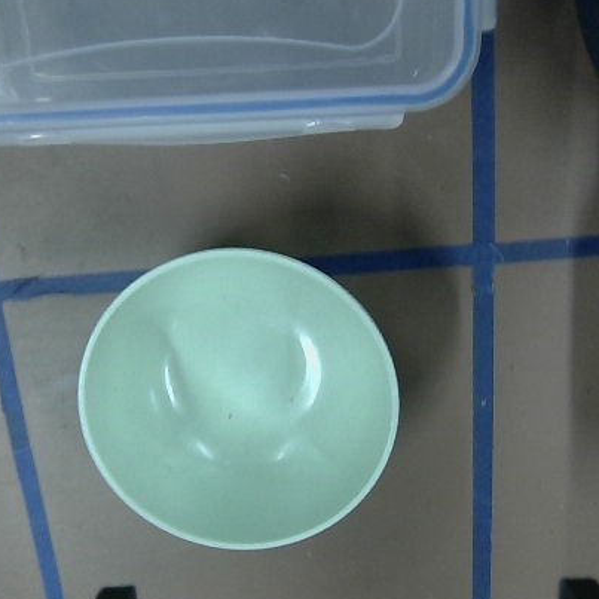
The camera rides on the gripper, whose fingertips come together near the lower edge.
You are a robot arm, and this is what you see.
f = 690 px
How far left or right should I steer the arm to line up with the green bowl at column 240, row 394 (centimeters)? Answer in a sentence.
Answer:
Lining my fingers up with the green bowl at column 240, row 394 takes a sideways move of 3.9 centimeters left.
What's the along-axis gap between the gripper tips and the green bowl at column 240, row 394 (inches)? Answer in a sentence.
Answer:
Depth-wise, along the approach, the green bowl at column 240, row 394 lies in front of the fingers by 7.3 inches.
